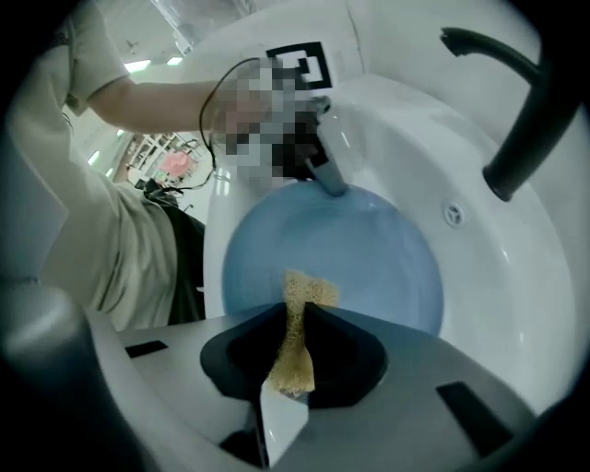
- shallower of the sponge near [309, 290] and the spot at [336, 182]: the sponge near [309, 290]
